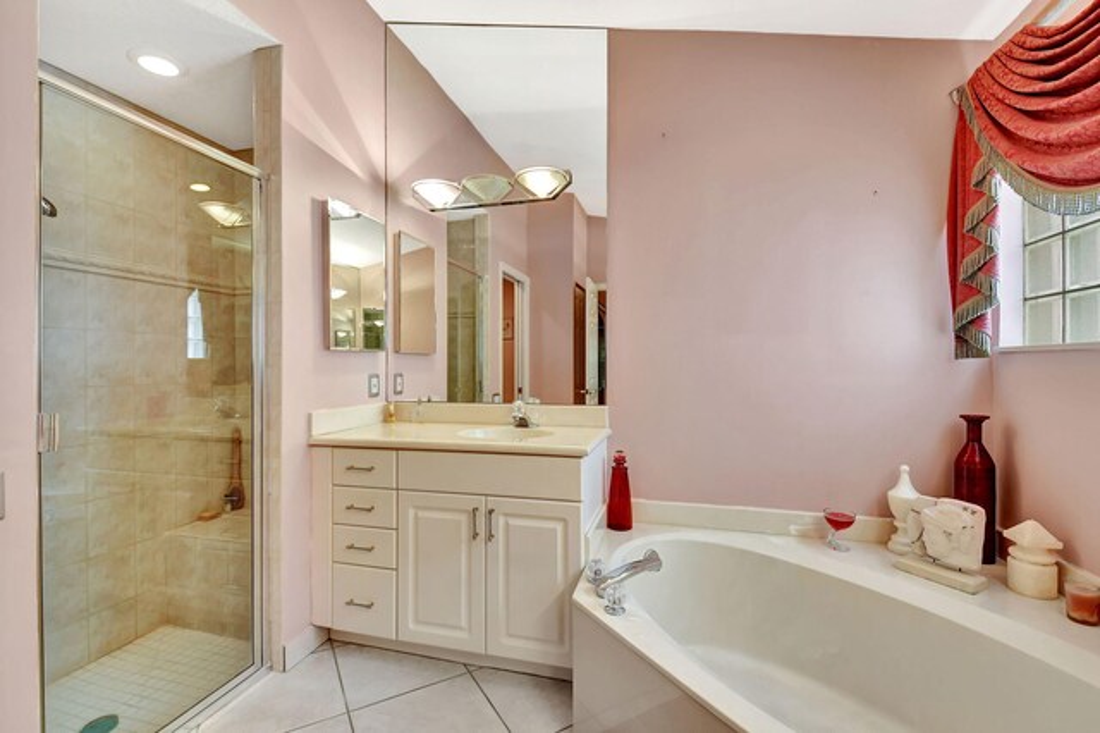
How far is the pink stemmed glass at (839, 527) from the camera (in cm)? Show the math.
Edges: (839, 511), (839, 551)
Physical span ≈ 15.1 cm
Span in the image = 551 - 511 = 40 px
Focal length ≈ 470 px
Distance = focal length * physical span / span in the image = 470 * 15.1 / 40 = 177.4 cm
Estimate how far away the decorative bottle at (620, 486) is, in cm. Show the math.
Edges: (619, 450), (619, 531)
Physical span ≈ 33.5 cm
Span in the image = 531 - 450 = 81 px
Distance = focal length * physical span / span in the image = 470 * 33.5 / 81 = 194.4 cm
